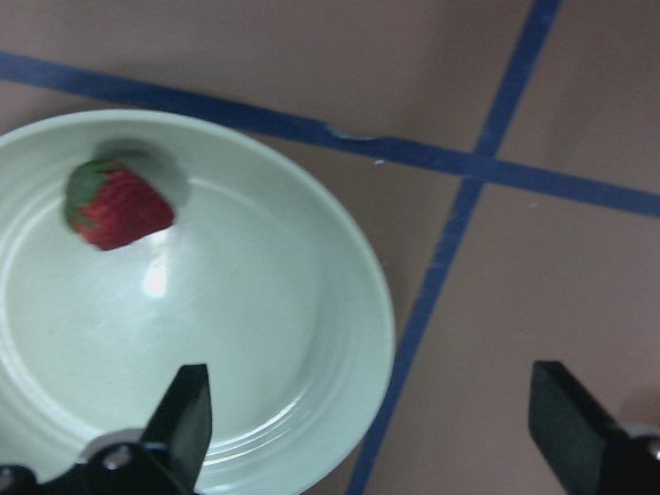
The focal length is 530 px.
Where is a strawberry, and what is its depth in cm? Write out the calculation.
Position in the image: (112, 208)
Edges: (70, 174), (145, 234)
Apparent size = sqrt((145 - 70)^2 + (234 - 174)^2) = 96 px
Real size ≈ 3.3 cm
Depth = focal length * real size / apparent size = 530 * 3.3 / 96 = 18.2 cm
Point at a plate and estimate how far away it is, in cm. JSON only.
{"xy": [261, 287], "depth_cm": 22.7}
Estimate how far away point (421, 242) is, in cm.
23.0
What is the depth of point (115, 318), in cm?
23.1
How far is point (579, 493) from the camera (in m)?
0.114
